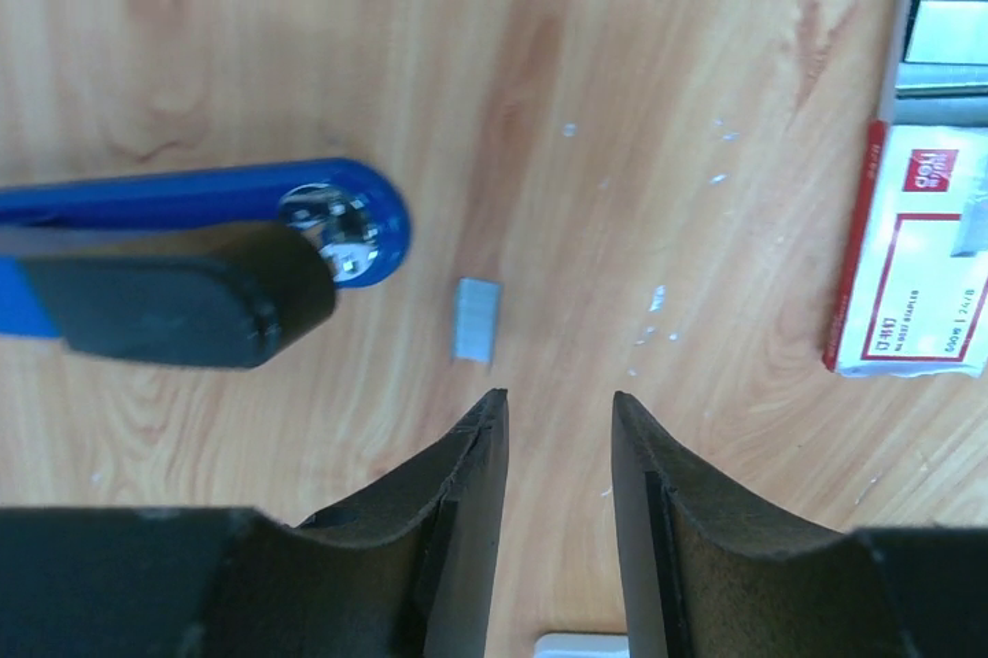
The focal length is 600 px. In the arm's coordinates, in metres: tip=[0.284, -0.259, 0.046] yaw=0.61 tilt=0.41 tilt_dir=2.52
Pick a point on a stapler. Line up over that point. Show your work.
Stapler: pixel (174, 267)
Where the gripper would land: (576, 332)
Error right in the picture ≈ -0.073 m
Error up in the picture ≈ 0.042 m
Picture right, in the arm's axes = (cos(yaw), sin(yaw)) = (cos(0.61), sin(0.61)) = (0.820, 0.573)
Picture up, in the arm's axes = (-sin(yaw), cos(yaw)) = (-0.573, 0.820)
Move = error right × picture right + error up × picture up = -0.073 × (0.820, 0.573) + 0.042 × (-0.573, 0.820) = (-0.084, -0.007) m
Target = tip + move = (0.284, -0.259) + (-0.084, -0.007) = (0.200, -0.266) m
Distance to move = √((-0.084)² + (-0.007)²) = 0.084 m
Lined up to begin with (within 0.02 m)? 0.084 ≥ 0.02, so no
